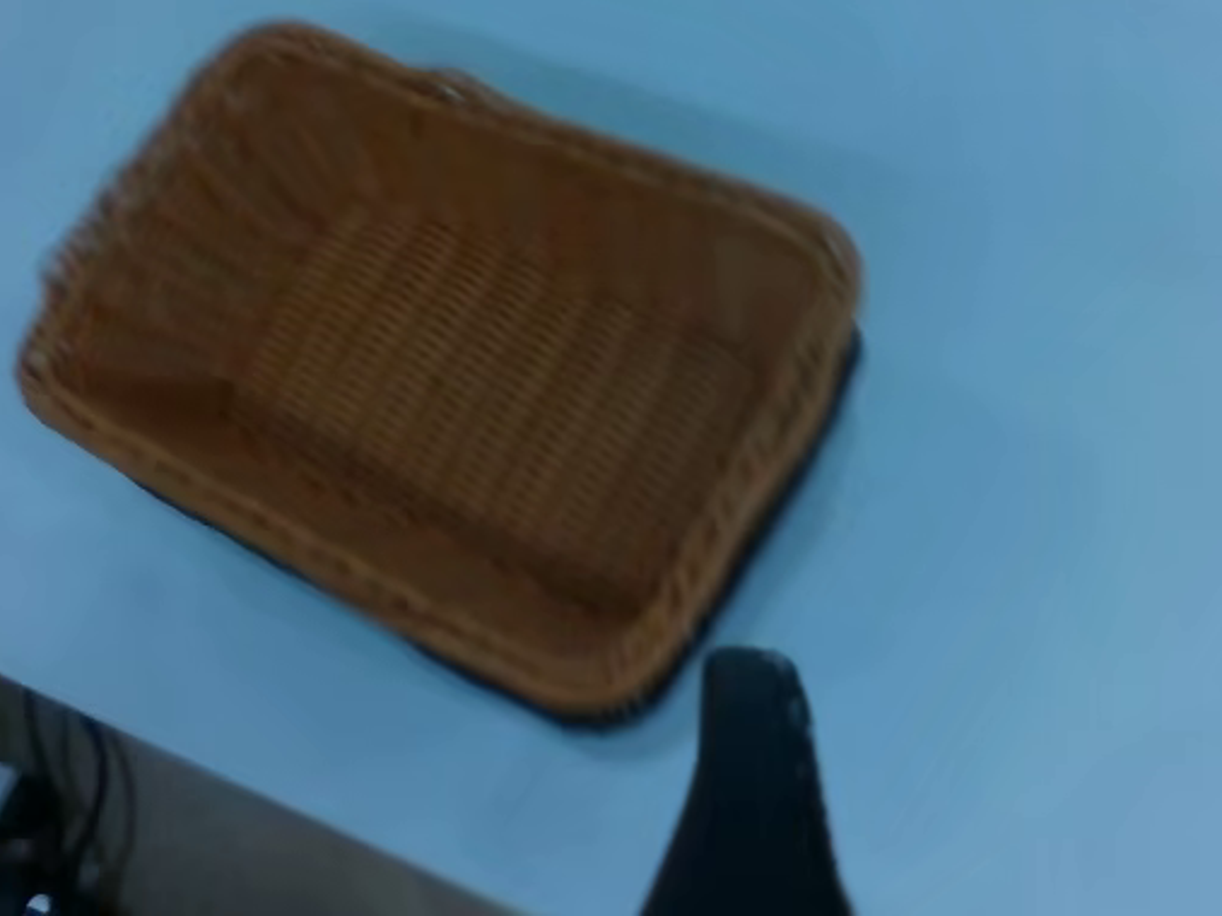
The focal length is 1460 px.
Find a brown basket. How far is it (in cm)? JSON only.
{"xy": [454, 362], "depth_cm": 65.1}
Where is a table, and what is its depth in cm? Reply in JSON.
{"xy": [1044, 124], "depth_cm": 67.2}
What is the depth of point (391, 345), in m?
0.657
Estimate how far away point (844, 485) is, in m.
0.631
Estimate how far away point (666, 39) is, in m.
0.716
